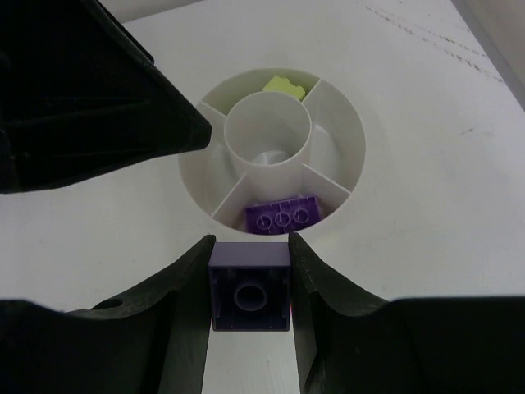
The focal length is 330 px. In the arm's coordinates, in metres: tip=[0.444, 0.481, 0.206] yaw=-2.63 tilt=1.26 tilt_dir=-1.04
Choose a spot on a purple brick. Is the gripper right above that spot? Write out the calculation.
Purple brick: pixel (250, 274)
Going straight down, the gripper lands at: (252, 241)
Gap right in the picture ≈ 0.001 m
Gap up in the picture ≈ -0.019 m
Picture right, in the arm's axes = (cos(yaw), sin(yaw)) = (cos(-2.63), sin(-2.63)) = (-0.872, -0.490)
Picture up, in the arm's axes = (-sin(yaw), cos(yaw)) = (0.490, -0.872)
Move = gap right · picture right + gap up · picture up = 0.001 · (-0.872, -0.490) + (-0.019) · (0.490, -0.872) = (-0.010, 0.016) m
New position = tip + move = (0.444, 0.481) + (-0.010, 0.016) = (0.434, 0.497) m
Distance to move = √((-0.010)² + 0.016²) = 0.019 m
Lined up (within 0.02 m)? 0.019 < 0.02, so yes
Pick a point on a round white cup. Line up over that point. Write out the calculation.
Round white cup: pixel (268, 125)
Going straight down, the gripper lands at: (252, 241)
Gap right in the picture ≈ 0.005 m
Gap up in the picture ≈ 0.122 m
Picture right, in the arm's axes = (cos(yaw), sin(yaw)) = (cos(-2.63), sin(-2.63)) = (-0.872, -0.490)
Picture up, in the arm's axes = (-sin(yaw), cos(yaw)) = (0.490, -0.872)
Move = gap right · picture right + gap up · picture up = 0.005 · (-0.872, -0.490) + 0.122 · (0.490, -0.872) = (0.055, -0.109) m
New position = tip + move = (0.444, 0.481) + (0.055, -0.109) = (0.499, 0.372) m
Distance to move = √(0.055² + (-0.109)²) = 0.122 m
Already lined up (within 0.02 m)? 0.122 ≥ 0.02, so no
